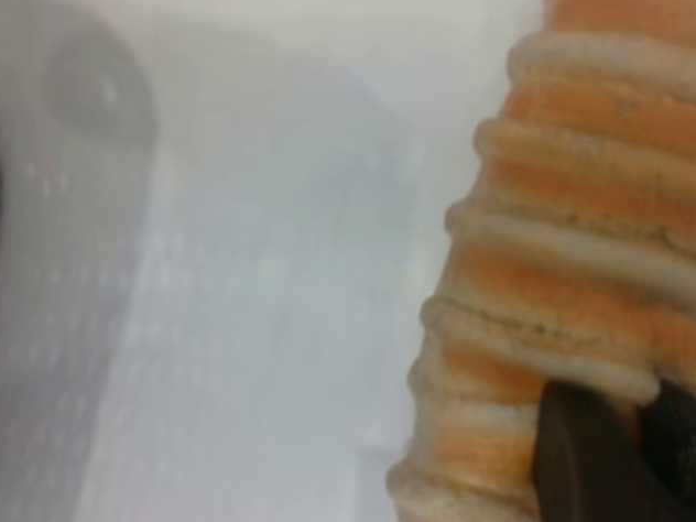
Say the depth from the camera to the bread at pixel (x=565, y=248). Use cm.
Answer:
12.0
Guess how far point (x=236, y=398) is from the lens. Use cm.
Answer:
17.0
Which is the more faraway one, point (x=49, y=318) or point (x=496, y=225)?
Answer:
point (x=49, y=318)
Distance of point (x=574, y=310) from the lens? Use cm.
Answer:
11.9
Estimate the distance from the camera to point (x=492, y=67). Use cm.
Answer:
15.6
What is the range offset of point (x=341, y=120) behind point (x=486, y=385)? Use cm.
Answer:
3.8
